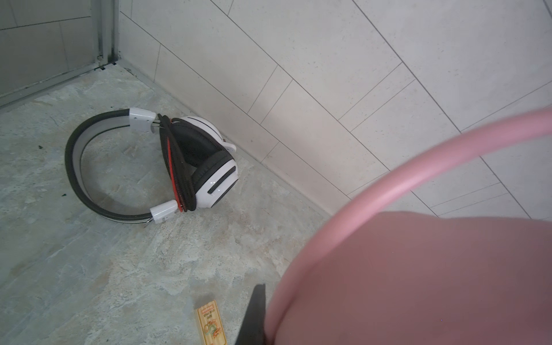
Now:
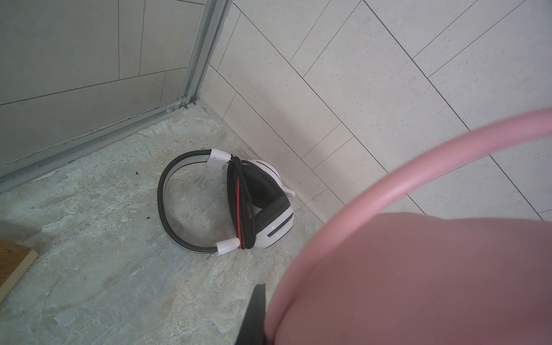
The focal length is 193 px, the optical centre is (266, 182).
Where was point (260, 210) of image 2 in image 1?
[195, 168]
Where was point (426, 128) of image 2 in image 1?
[359, 59]
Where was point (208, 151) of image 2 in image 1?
[125, 111]
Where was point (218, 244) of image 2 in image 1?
[152, 209]
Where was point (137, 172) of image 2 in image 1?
[41, 147]
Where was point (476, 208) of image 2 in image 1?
[412, 137]
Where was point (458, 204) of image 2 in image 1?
[397, 136]
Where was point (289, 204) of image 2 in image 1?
[230, 158]
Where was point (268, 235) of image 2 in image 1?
[209, 192]
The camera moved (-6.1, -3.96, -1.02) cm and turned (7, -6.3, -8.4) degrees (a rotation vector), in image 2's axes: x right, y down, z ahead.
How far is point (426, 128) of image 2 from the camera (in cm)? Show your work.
Same point in image 1: (359, 59)
Lens distortion: small, but non-square pixels can throw off triangulation
Estimated depth ≈ 33.7 cm
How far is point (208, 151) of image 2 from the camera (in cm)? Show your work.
Same point in image 1: (125, 111)
Lens distortion: small
With the camera's turn undone = (125, 111) rotated by (-7, 6.3, 8.4) degrees = (169, 124)
Disparity in x = 169 − 208 = -39 px
Pixels from centre = 169 − 266 = -97 px
Depth = (focal length × move right − pixels from centre × move ahead) ÷ disparity = (193 × (-6.1) − (-97) × (-1.02)) ÷ (-39) = (-1177.3 − 98.94) ÷ (-39) = -1276.24 ÷ (-39) = 32.7 cm
